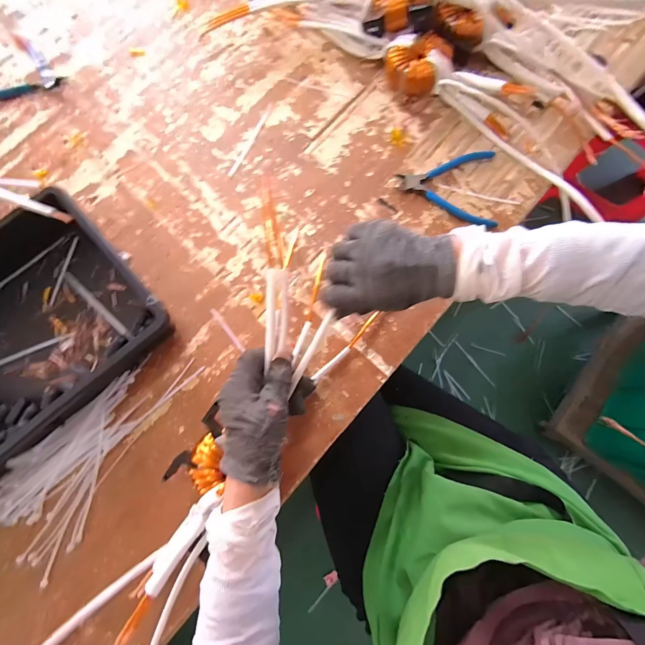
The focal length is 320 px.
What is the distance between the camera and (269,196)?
1.514 feet

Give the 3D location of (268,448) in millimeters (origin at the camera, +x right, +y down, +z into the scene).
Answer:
(-48, 113, 286)

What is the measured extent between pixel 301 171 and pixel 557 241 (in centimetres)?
34.2

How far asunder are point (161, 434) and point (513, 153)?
619 mm

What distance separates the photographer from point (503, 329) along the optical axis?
3.695 feet

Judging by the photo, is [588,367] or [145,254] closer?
[145,254]

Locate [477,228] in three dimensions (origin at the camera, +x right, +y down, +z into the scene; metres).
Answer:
(0.148, -0.089, 0.303)

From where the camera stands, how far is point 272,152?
1.556 feet

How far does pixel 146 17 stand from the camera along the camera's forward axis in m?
0.532

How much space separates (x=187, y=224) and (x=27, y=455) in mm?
344

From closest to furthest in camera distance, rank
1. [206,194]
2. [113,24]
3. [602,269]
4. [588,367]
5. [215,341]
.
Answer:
[602,269], [215,341], [206,194], [113,24], [588,367]

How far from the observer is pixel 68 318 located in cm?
42.2

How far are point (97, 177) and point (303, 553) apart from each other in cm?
114.0

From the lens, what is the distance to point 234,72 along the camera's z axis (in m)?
0.506

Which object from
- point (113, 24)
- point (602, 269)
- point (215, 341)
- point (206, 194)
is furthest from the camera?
point (113, 24)

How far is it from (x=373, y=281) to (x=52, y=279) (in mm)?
437

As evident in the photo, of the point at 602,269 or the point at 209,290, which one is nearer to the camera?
the point at 602,269

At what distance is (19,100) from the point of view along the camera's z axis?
1.664 ft

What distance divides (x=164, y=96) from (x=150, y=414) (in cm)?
48.1

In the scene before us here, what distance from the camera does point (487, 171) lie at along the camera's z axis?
1.533ft

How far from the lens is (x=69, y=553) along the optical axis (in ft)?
1.195

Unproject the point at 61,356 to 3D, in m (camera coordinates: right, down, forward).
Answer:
(-0.338, 0.044, 0.413)

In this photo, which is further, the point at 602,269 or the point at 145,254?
the point at 145,254
